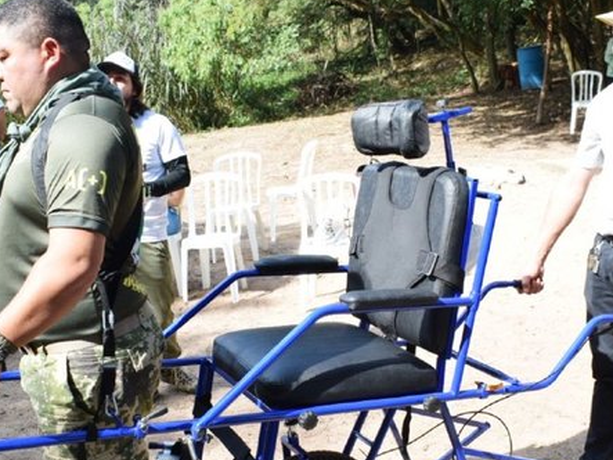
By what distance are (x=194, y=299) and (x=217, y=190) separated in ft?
3.52

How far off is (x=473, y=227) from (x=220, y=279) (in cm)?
505

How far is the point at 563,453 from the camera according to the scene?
13.7ft

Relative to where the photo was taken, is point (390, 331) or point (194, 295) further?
point (194, 295)

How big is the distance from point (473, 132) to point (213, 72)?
551cm

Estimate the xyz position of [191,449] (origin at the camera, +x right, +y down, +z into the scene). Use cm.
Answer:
(-32, 61, 265)

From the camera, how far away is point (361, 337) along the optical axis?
3.29 metres

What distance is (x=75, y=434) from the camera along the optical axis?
91.6 inches

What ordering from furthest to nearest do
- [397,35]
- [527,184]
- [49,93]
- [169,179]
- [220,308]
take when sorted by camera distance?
1. [397,35]
2. [527,184]
3. [220,308]
4. [169,179]
5. [49,93]

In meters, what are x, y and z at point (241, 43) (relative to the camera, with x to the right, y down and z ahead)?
(-1.27, -3.65, 18.71)

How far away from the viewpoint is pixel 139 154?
242 cm

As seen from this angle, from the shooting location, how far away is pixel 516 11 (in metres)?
17.4

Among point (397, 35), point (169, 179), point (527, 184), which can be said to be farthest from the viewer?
point (397, 35)

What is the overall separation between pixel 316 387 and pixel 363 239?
827mm

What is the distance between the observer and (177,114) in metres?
18.0

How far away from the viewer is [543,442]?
14.1ft

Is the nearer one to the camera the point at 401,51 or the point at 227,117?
the point at 227,117

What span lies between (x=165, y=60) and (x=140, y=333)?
1581 centimetres

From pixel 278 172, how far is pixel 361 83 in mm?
8954

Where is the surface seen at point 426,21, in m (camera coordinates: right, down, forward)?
(2.43, -4.19, 19.15)

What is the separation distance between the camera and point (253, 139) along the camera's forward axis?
652 inches

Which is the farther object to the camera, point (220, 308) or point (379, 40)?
point (379, 40)

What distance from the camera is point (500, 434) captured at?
14.6 ft
